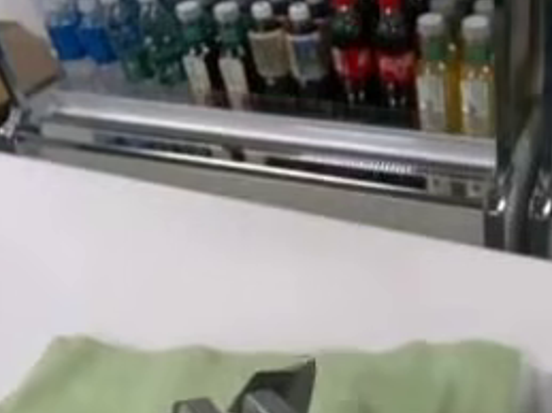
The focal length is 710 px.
* **deeper object, pixel column 26, row 220 vs pixel column 152, row 11:** pixel column 152, row 11
* **depth at pixel column 39, row 314 (meters):** 0.308
* **distance camera to pixel column 188, row 220 (meters):** 0.338
* **range to pixel column 395, row 343 (meters):** 0.248
* **pixel column 335, row 343 distance from lens (meters):** 0.256
* **pixel column 205, row 135 camera distance (meters):** 1.253
